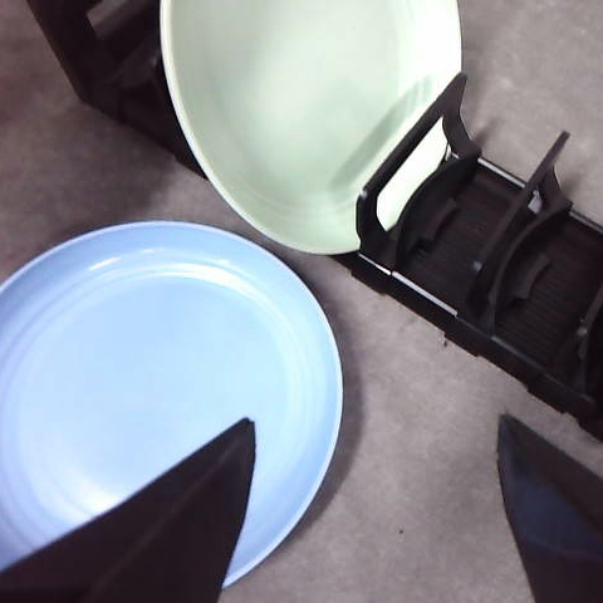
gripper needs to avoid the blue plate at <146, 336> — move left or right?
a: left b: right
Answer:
b
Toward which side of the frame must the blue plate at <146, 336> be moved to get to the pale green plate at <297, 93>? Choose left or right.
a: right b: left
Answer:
a
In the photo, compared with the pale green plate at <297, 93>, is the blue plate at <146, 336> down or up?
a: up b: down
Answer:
b
